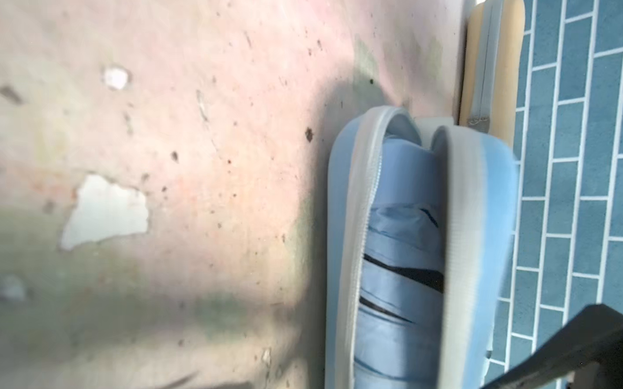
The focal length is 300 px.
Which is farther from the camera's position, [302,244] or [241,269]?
[302,244]

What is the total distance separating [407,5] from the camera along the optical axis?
0.187 metres

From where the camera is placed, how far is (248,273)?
0.283 ft

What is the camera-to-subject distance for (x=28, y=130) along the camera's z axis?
52mm

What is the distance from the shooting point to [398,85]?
17.9cm

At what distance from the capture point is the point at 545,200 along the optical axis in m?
0.533

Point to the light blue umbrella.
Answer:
[401, 287]

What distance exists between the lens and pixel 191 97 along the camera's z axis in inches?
2.95

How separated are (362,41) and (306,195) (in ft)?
0.257

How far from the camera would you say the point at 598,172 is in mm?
496

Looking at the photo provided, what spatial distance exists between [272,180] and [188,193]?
2.8 cm

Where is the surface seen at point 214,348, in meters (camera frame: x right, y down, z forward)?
(-0.026, 0.039, 0.076)

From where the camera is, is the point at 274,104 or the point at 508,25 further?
the point at 508,25

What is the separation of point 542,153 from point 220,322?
2.120ft

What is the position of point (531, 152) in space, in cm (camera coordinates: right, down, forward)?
(40.3, -6.8, 55.0)

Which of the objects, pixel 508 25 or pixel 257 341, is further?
pixel 508 25

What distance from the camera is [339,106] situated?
12.7 cm

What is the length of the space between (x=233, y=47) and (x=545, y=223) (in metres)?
0.637
